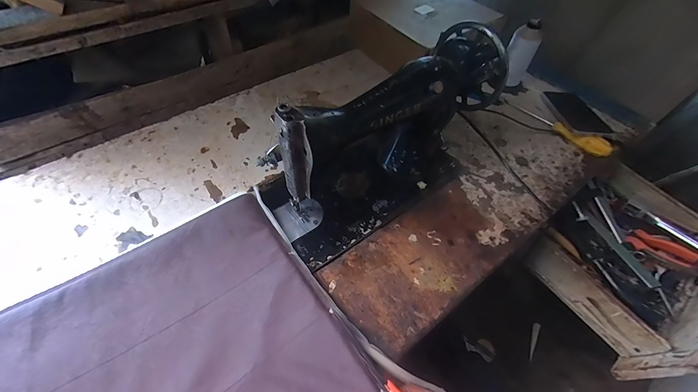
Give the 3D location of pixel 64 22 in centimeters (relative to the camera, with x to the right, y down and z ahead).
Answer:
(-44.5, -27.1, 47.7)

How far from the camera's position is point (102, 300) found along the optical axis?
14.65 inches

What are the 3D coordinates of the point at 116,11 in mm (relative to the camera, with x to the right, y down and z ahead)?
(-388, -309, 510)

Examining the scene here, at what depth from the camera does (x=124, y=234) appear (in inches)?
17.58

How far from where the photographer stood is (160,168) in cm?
51.9

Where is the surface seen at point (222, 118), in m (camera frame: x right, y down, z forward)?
(-0.247, -0.152, 0.597)

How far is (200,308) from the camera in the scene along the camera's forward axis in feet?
1.243

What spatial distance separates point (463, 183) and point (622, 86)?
0.676 meters

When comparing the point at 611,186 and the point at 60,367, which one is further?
the point at 611,186

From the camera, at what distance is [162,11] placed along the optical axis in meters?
0.551

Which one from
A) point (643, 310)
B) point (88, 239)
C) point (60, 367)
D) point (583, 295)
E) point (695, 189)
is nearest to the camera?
point (60, 367)

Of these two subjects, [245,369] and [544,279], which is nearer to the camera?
[245,369]

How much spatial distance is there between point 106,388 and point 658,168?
70.63 inches

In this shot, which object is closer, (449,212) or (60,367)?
(60,367)

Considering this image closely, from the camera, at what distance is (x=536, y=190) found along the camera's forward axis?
0.534m

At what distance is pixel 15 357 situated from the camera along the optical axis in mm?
328

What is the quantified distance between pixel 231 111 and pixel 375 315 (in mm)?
472

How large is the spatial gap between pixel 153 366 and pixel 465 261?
0.413 metres

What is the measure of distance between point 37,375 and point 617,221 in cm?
93.2

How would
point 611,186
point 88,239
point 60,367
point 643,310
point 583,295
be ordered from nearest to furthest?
point 60,367, point 88,239, point 643,310, point 583,295, point 611,186

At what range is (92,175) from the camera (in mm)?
502

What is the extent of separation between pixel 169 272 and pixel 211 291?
6.3 centimetres

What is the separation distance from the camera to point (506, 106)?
66.2 centimetres
